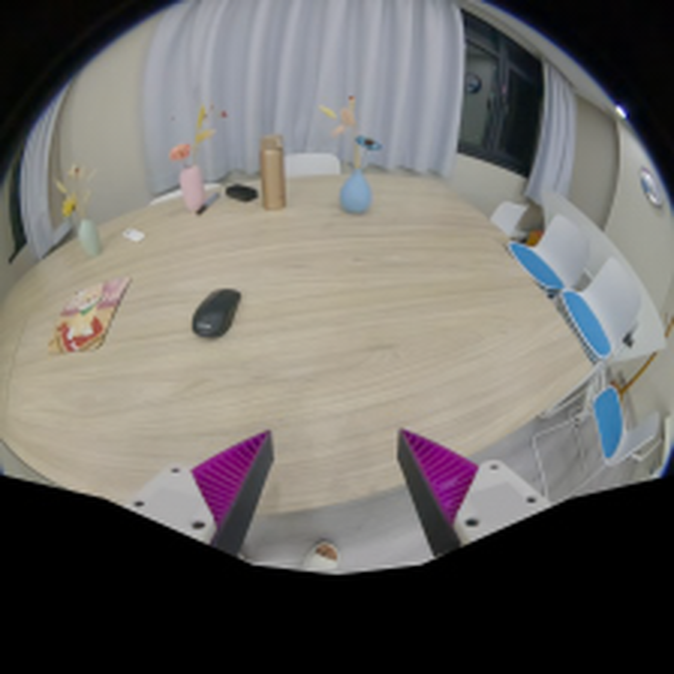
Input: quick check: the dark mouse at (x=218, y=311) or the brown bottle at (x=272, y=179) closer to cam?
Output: the dark mouse
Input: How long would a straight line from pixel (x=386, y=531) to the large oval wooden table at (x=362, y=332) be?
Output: 888 millimetres
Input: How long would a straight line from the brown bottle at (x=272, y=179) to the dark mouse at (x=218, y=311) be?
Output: 429 millimetres
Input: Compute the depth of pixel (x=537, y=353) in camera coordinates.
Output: 414 millimetres
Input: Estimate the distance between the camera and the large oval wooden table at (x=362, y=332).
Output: 407 millimetres
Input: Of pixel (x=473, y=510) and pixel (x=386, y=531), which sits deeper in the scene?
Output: pixel (x=386, y=531)
